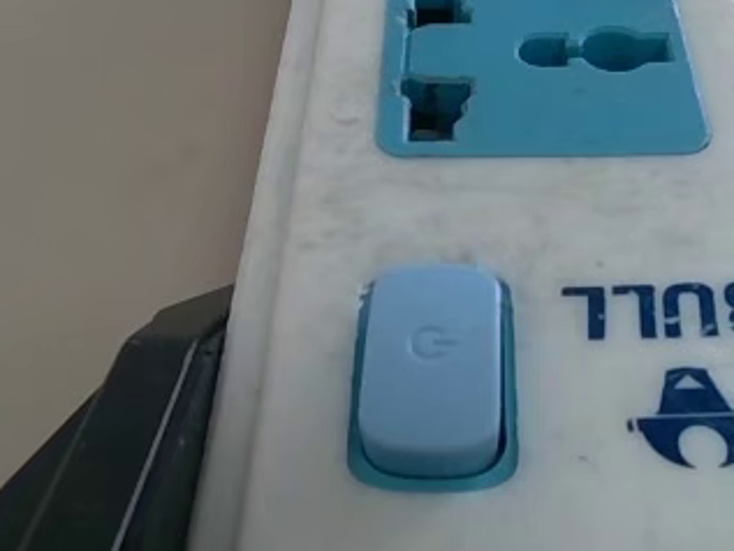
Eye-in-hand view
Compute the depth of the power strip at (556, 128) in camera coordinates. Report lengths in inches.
around 3.5 inches
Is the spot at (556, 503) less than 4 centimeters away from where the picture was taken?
no
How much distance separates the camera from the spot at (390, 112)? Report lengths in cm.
around 9.2 centimeters
